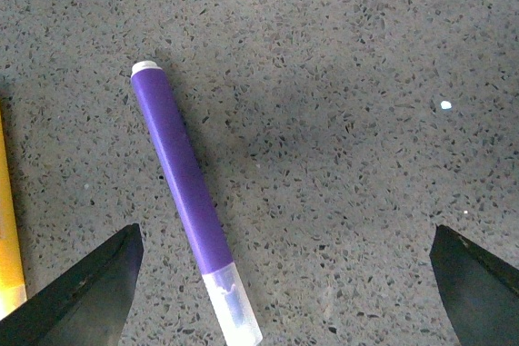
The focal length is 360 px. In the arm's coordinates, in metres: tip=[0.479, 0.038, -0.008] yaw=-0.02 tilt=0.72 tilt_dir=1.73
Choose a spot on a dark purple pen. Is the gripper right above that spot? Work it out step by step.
Dark purple pen: pixel (184, 176)
Where the gripper would land: (288, 236)
Gap right in the picture ~ -0.043 m
Gap up in the picture ~ 0.024 m
Picture right, in the arm's axes = (cos(yaw), sin(yaw)) = (cos(-0.02), sin(-0.02)) = (1.000, -0.020)
Picture up, in the arm's axes = (-sin(yaw), cos(yaw)) = (0.020, 1.000)
Move = gap right * picture right + gap up * picture up = -0.043 * (1.000, -0.020) + 0.024 * (0.020, 1.000) = (-0.043, 0.025) m
Goal = tip + move = (0.479, 0.038) + (-0.043, 0.025) = (0.436, 0.063) m
Length of the move = sqrt((-0.043)**2 + 0.025**2) = 0.050 m
Lined up (within 0.02 m)? 0.050 >= 0.02, so no
